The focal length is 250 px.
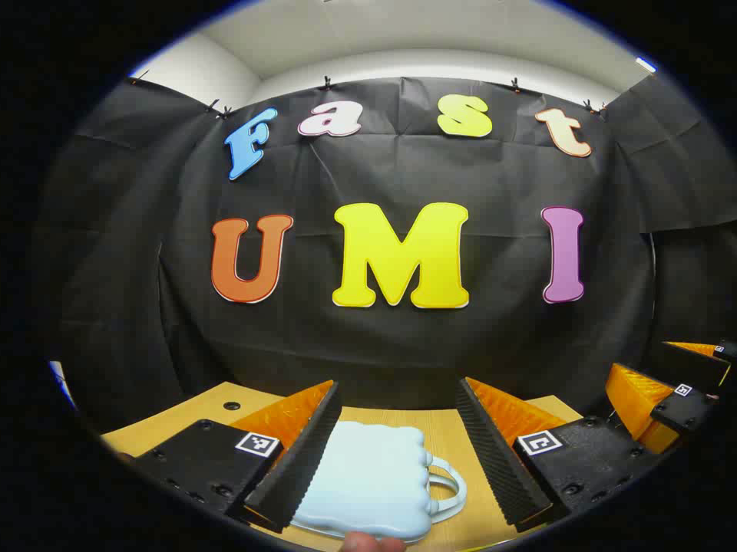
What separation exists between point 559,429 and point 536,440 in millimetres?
12

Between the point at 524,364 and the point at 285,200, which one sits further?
the point at 285,200

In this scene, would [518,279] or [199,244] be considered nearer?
[518,279]

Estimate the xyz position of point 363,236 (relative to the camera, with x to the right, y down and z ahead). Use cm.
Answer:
(-1.4, -10.8, 58.3)

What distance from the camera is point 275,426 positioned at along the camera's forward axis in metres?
0.081

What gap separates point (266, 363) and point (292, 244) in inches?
15.14

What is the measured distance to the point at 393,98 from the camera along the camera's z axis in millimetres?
611

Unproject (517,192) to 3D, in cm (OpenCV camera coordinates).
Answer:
(39.3, -26.1, 53.2)

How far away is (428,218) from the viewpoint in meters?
0.561

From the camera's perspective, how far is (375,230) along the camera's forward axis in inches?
22.84

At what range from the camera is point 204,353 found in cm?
65.0

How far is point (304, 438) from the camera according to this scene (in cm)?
7.4

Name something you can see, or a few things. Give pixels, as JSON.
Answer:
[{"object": "closed suitcase", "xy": [368, 479]}]

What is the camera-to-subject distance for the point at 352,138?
611 mm

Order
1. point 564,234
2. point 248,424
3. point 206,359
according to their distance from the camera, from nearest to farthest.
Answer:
point 248,424, point 564,234, point 206,359

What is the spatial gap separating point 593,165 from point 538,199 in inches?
14.33

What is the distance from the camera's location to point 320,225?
609mm

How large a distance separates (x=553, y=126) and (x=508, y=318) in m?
0.791
